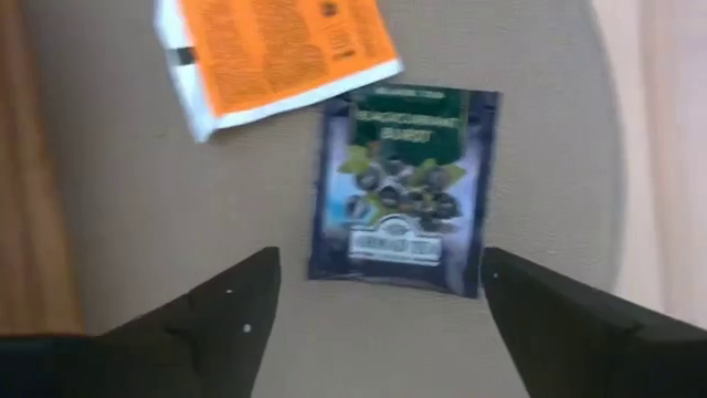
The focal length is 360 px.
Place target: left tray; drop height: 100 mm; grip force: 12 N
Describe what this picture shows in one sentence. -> A robot gripper's dark jaws are over a greyish surface with a dark blue packet showing berries and part of an orange and white packet.
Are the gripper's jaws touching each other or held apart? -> Held apart
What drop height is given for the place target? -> The drop height given is 100 mm.
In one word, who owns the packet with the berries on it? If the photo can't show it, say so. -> Unknown
How far into the scene is the dark blue tea packet located at (403, 192), counting from the camera? Roughly is fine. -> Roughly 13 centimetres from the viewpoint.
